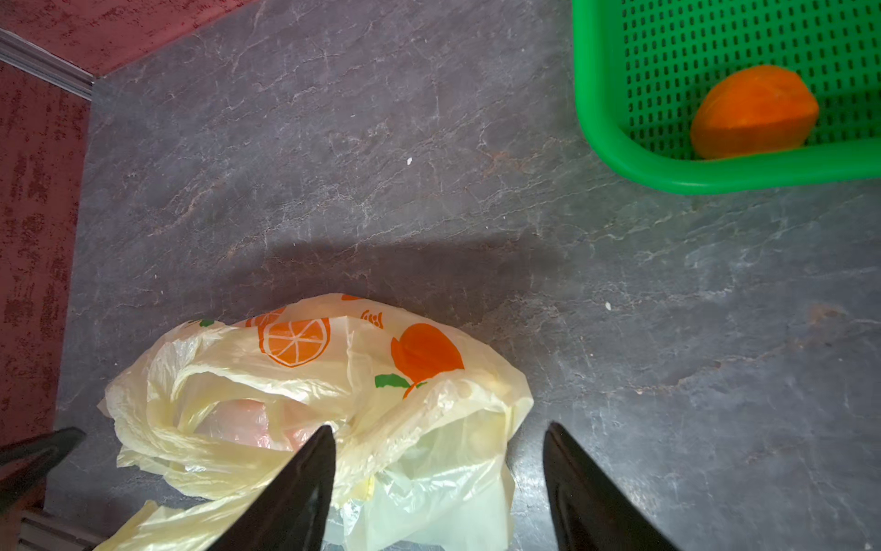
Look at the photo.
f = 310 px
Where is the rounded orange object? The rounded orange object is inside the green basket.
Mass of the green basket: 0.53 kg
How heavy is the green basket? The green basket has a mass of 0.53 kg.
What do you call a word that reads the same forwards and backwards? A palindrome
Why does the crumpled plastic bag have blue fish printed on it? It doesn't have blue fish on it; the bag is printed with orange fruit and green leaves.
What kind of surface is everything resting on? Everything rests on a dark grey surface with a veined, stone-like pattern.
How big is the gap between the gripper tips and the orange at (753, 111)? Approx. 0.27 meters
